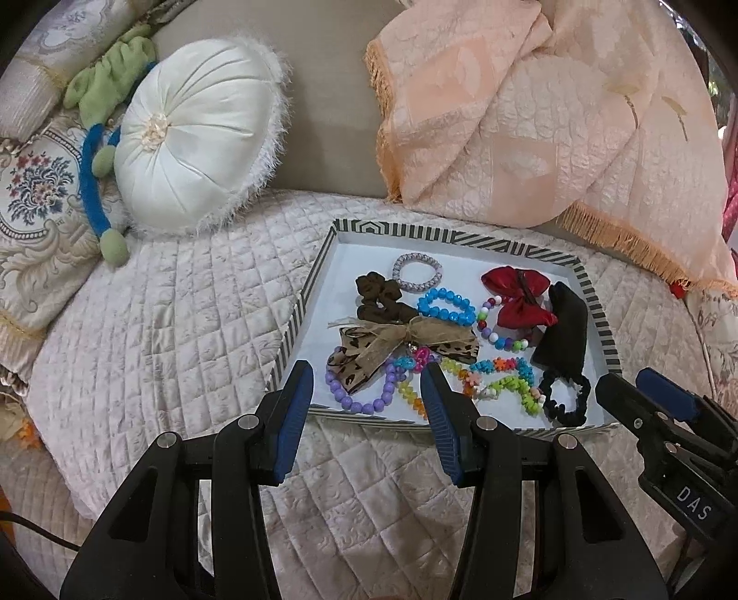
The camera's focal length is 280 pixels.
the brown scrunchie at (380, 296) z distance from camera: 26.9 cm
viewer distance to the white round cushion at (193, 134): 30.4 cm
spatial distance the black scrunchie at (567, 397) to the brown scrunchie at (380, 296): 21.5 cm
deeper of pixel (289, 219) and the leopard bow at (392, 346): pixel (289, 219)
